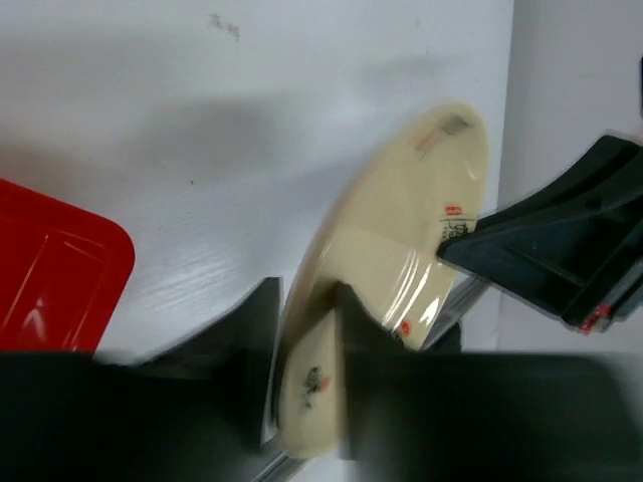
How far do you reckon point (511, 103) is from point (242, 123)?
[A] 39.9 centimeters [B] 58.9 centimeters
Answer: [B] 58.9 centimeters
Distance from point (521, 158) to point (59, 312)?
[A] 139.9 centimeters [B] 75.8 centimeters
Answer: [B] 75.8 centimeters
How far is point (379, 327) to point (460, 172)?
[A] 7.7 centimeters [B] 5.1 centimeters [C] 11.5 centimeters [D] 17.3 centimeters
Answer: [C] 11.5 centimeters
Give me the depth of point (59, 312).
[A] 39.6 centimeters [B] 18.6 centimeters
Answer: [B] 18.6 centimeters
Are the camera and point (379, 327) separated by more than 7 centimeters?
[A] Yes [B] No
Answer: [A] Yes
